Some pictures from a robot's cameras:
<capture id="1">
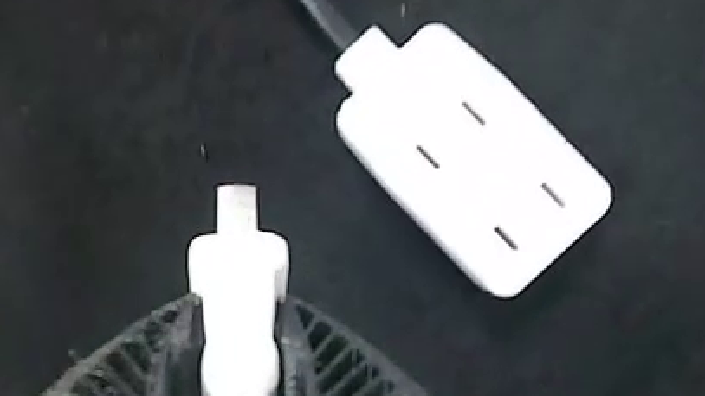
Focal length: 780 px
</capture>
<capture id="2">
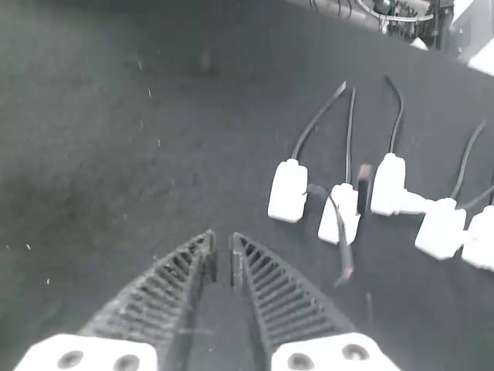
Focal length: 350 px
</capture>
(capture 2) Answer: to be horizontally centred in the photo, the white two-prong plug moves left.
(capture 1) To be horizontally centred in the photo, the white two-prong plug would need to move right.
